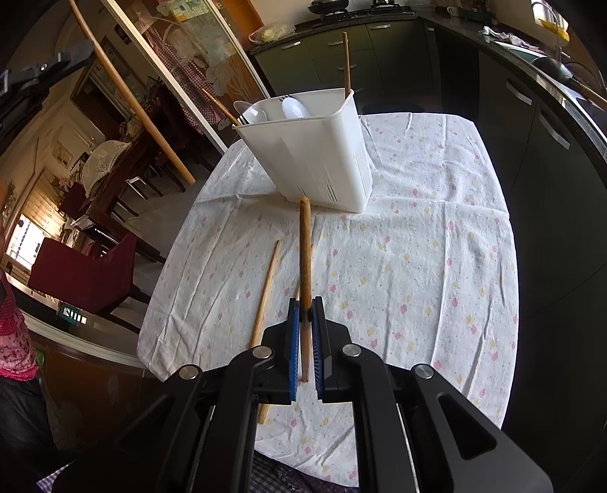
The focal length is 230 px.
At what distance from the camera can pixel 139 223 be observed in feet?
7.390

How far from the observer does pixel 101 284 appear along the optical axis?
1.114 meters

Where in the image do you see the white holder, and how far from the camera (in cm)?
(323, 159), 24.1 cm

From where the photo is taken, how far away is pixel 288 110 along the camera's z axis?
0.231 metres

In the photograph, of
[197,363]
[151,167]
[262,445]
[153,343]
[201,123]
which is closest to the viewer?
[262,445]

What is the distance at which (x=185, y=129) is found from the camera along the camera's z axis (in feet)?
4.798

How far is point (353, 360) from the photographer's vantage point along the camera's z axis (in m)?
0.072

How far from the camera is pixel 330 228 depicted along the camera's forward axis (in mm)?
315

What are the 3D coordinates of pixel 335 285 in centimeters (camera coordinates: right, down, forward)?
(4.2, 4.2, 27.8)

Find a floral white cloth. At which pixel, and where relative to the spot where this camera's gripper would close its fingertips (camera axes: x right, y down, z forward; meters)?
(417, 265), offset (0.134, -0.019, 0.120)

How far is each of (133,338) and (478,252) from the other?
215.6cm

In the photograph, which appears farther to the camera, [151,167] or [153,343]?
[151,167]

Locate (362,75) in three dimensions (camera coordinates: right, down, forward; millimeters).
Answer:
(466, -1334, 1371)

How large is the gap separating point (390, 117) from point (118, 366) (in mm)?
1181

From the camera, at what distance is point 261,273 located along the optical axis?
1.077ft

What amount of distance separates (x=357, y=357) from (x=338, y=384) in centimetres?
1.2

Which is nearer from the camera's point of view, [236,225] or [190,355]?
[190,355]

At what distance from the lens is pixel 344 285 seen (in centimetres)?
27.4

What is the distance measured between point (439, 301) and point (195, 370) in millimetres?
242
